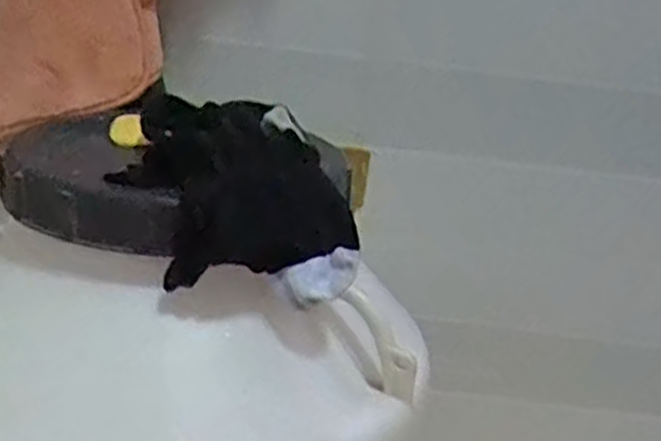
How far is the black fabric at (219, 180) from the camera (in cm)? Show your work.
Endpoints: (104, 180), (330, 180)
Real size ≈ 17.8 cm
Size in the image = 330 − 104 = 226 px
Focal length ≈ 800 px
Depth = focal length × real size / size in the image = 800 × 17.8 / 226 = 63.0 cm
